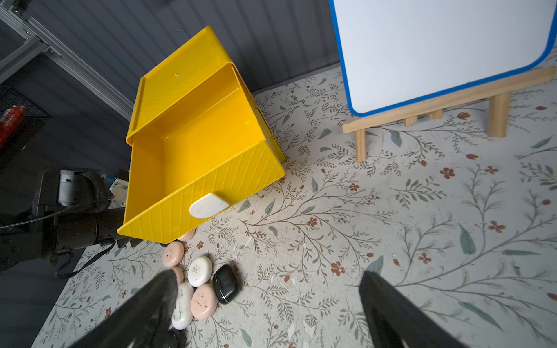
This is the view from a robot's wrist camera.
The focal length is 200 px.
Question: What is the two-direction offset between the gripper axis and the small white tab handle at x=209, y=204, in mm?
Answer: left 67; down 39

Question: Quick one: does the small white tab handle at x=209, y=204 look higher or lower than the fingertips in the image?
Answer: higher

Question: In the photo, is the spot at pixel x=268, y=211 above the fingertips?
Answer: yes

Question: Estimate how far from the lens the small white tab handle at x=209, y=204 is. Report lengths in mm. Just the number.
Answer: 214

